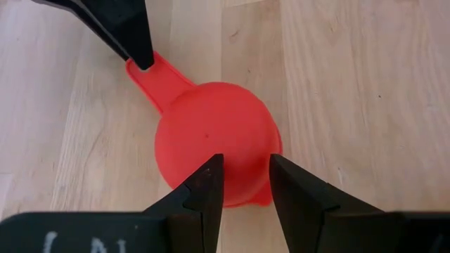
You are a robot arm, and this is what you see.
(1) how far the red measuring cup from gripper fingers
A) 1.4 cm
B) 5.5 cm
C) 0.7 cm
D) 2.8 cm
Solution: D)
